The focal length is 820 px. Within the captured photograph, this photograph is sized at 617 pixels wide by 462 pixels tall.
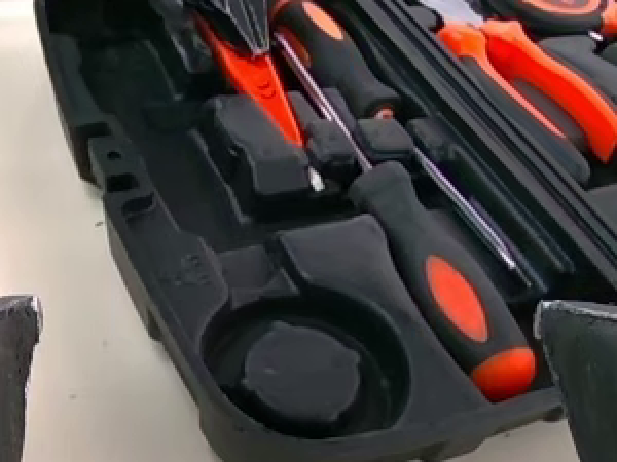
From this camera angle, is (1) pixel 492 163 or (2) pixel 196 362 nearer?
(2) pixel 196 362

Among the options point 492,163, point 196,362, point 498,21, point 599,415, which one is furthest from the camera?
point 498,21

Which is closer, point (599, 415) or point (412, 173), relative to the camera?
point (599, 415)

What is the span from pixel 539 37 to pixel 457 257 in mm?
174

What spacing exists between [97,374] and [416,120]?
0.156 meters

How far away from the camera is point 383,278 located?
24.5cm

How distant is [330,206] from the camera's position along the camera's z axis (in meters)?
0.283

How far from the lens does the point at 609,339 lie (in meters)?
0.088

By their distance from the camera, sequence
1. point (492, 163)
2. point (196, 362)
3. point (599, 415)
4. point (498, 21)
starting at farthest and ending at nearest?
point (498, 21) > point (492, 163) > point (196, 362) > point (599, 415)

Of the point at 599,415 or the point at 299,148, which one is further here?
the point at 299,148

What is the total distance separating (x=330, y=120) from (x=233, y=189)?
0.046m

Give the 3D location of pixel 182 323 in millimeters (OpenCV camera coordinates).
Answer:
(-34, 25, 219)

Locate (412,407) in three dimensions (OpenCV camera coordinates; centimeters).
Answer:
(2.7, 4.6, 21.3)

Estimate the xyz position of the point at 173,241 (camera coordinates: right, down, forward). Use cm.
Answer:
(-4.0, 0.3, 24.1)

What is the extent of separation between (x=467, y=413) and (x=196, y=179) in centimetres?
12.8

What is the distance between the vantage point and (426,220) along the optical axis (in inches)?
10.47

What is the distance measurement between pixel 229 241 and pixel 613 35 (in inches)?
9.20

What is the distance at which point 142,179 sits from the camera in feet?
0.825

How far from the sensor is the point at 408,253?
0.838 ft

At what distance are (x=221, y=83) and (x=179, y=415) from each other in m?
0.150

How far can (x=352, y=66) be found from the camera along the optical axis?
330mm

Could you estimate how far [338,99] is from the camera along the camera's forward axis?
319mm

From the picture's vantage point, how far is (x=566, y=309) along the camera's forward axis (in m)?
0.100
